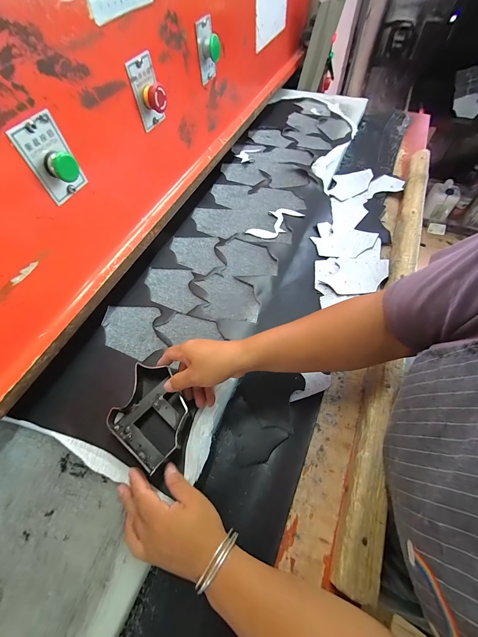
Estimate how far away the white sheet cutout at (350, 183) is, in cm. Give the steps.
Edge pixels: (327, 190), (370, 182)
Actual span ≈ 11.8 cm
Span in pixels = √((370 − 327)² + (190 − 182)²) = 44 px
Focal length ≈ 260 px
Distance from the camera = focal length × actual span / span in pixels = 260 × 11.8 / 44 = 69.7 cm
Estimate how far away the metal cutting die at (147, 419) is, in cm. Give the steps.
Edge pixels: (170, 369), (126, 449)
Actual span ≈ 13.3 cm
Span in pixels = √((170 − 126)² + (449 − 369)²) = 91 px
Distance from the camera = focal length × actual span / span in pixels = 260 × 13.3 / 91 = 38.0 cm
